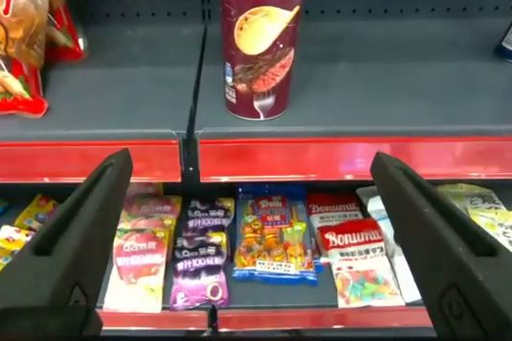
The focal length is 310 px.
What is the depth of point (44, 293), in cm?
6.5
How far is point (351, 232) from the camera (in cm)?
64.1
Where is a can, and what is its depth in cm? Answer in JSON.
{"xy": [259, 19], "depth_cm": 23.9}
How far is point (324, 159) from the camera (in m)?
0.28
